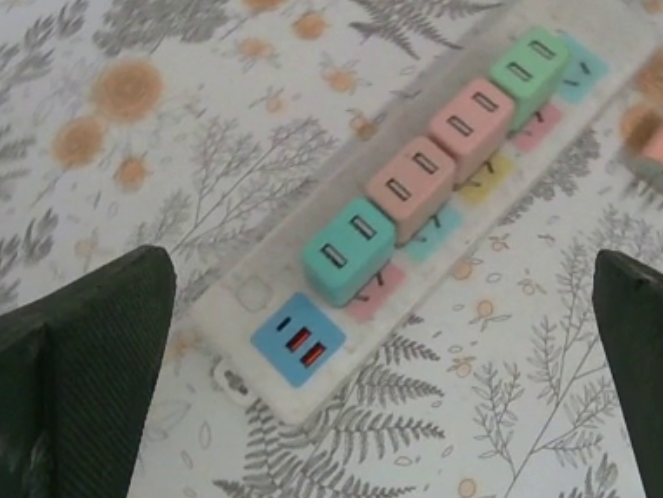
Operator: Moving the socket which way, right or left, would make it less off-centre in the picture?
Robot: Left
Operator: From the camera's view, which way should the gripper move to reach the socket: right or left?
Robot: Right
